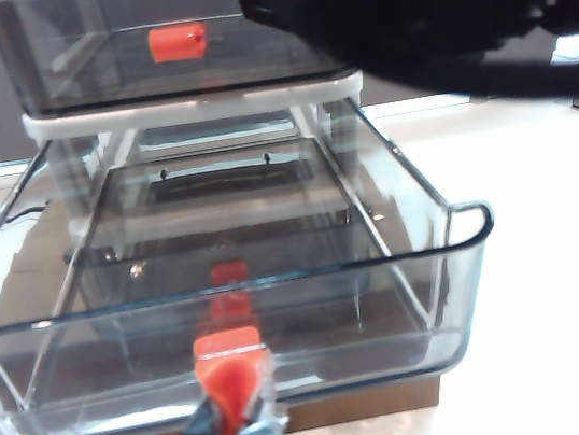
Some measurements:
- What depth would a depth sensor at the camera report for pixel <40, 90>?
A) 17.7 centimetres B) 8.6 centimetres
- A)
- What's the distance to pixel <534, 202> from the camera position?
A) 19.5 centimetres B) 30.1 centimetres C) 71.7 centimetres D) 46.4 centimetres
- D)
- Quick one: depth of pixel <86, 130>?
A) 35.2 centimetres B) 18.3 centimetres
- B)
- What is the distance between the camera and pixel <22, 26>?
A) 32.2 centimetres B) 8.6 centimetres C) 16.6 centimetres
- C)
- depth of pixel <467, 193>
A) 205.1 centimetres B) 79.6 centimetres C) 49.6 centimetres D) 127.8 centimetres
- C)
- Quick sanity check: pixel <111, 126> more than 28 centimetres out from the camera?
A) No B) Yes
- A)
- depth from camera for pixel <129, 79>
A) 9.9 centimetres B) 3.0 centimetres C) 5.4 centimetres D) 18.0 centimetres
- D)
